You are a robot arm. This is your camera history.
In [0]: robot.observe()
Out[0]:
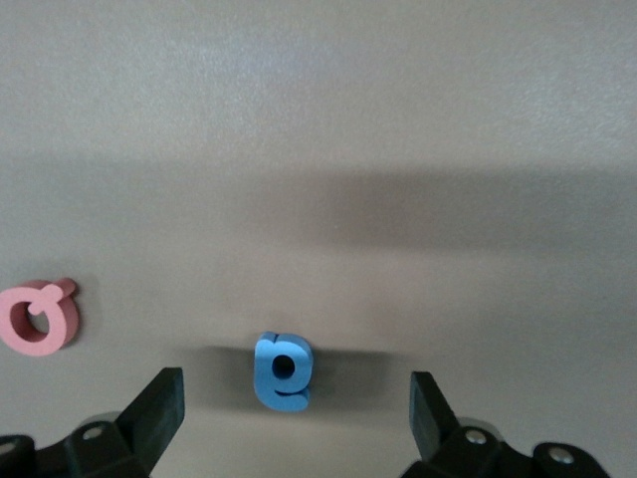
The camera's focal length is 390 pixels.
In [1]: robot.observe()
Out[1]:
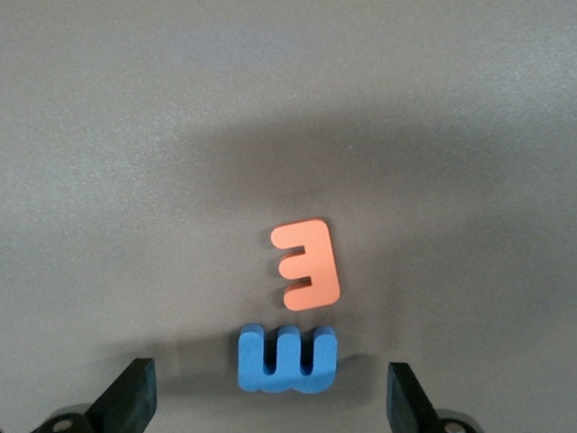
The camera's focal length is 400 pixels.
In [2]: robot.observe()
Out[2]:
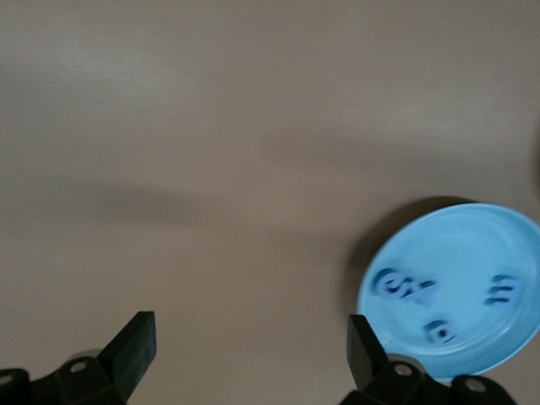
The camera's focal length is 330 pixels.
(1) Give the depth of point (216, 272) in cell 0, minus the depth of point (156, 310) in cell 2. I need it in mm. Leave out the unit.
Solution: -182
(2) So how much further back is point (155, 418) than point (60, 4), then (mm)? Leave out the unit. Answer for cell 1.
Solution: 22
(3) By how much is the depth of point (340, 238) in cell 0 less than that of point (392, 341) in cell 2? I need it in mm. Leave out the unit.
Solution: 196
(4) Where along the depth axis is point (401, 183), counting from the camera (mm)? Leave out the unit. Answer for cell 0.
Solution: 144
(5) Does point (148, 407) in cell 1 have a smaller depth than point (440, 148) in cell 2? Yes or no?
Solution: yes
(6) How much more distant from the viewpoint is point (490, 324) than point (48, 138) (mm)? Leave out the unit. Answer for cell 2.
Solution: 65
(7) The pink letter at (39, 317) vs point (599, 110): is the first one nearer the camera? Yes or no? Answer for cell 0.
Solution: no
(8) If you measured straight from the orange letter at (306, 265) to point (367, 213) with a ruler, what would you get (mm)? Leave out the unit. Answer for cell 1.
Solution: 30
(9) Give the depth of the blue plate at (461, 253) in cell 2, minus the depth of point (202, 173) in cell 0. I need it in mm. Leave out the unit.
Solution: 183
